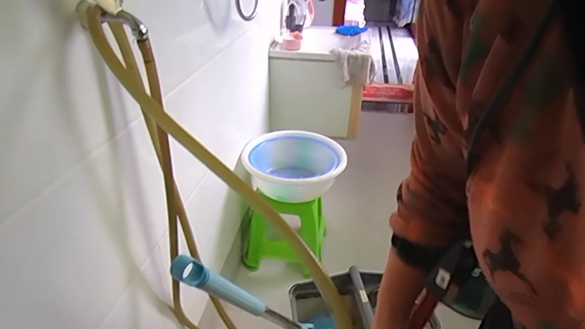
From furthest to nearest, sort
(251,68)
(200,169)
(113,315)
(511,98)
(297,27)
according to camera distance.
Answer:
(297,27)
(251,68)
(200,169)
(113,315)
(511,98)

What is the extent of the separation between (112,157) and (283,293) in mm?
1076

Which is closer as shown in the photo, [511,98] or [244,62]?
[511,98]

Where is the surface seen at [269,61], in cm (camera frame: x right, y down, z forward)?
(-10.6, -48.5, 180.0)

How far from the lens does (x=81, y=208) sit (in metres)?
0.591

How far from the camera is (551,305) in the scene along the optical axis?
23.5 centimetres

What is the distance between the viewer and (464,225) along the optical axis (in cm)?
42.2

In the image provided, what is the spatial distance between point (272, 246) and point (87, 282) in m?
1.013

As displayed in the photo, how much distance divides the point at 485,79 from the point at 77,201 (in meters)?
0.575

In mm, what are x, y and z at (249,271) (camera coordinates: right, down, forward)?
(-183, 449, 1607)

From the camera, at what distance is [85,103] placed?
71.9cm

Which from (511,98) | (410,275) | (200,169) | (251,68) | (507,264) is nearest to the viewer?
(511,98)

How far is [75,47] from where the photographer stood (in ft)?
1.930

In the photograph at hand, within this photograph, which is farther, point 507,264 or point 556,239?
point 507,264

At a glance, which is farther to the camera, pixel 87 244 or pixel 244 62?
pixel 244 62

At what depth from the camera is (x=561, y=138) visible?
19.5 cm

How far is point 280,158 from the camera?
5.093ft

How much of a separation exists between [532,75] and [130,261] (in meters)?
0.746

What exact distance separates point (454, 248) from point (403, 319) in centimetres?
11.2

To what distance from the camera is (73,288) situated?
1.937 feet

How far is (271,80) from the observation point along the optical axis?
1.816 metres

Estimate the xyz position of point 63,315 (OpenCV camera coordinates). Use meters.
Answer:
(-0.343, 0.227, 0.574)

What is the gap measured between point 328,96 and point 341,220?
48.40 inches
